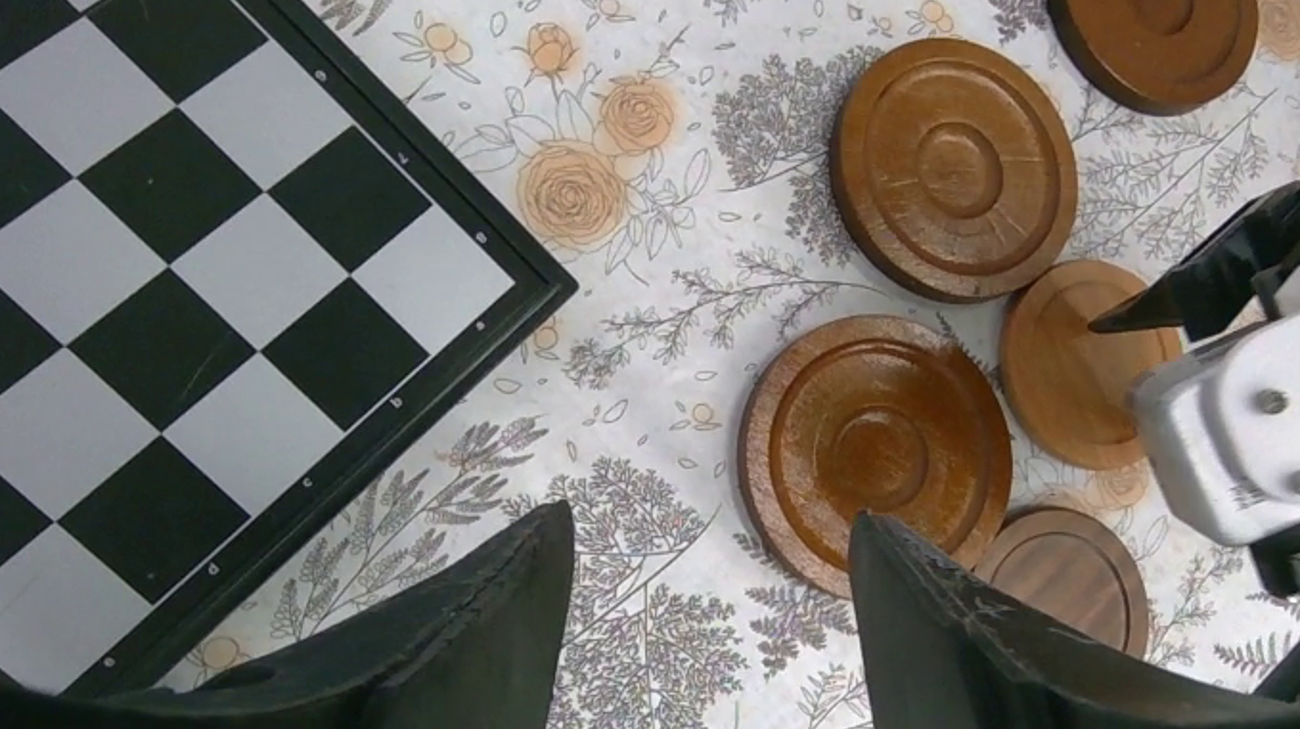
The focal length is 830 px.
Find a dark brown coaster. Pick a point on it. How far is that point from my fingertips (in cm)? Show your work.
Where the fingertips would meet: pixel (711, 535), depth: about 14.9 cm
Dark brown coaster: pixel (954, 155), depth: about 33.8 cm
Forward = object depth - fingertip depth = 33.8 - 14.9 = 18.9 cm
Right of the fingertips: about 9.7 cm
Down from the fingertips: about -13.2 cm
Total distance = sqrt(forward^2 + right^2 + down^2) = sqrt(18.9^2 + 9.7^2 + (-13.2)^2) = 25.0 cm
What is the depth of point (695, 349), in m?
0.307
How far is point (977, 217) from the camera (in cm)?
33.7
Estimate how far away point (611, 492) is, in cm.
29.3
